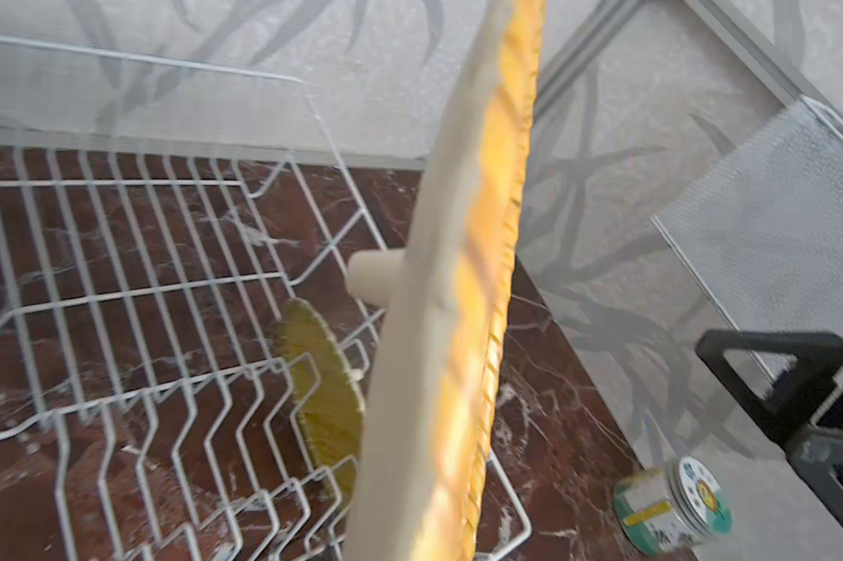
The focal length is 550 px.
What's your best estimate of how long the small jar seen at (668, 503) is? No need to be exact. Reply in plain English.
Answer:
Approximately 0.11 metres.
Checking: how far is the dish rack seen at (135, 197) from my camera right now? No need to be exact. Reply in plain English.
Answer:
Depth: 0.53 metres.
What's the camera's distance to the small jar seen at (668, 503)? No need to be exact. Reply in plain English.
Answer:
0.59 metres.
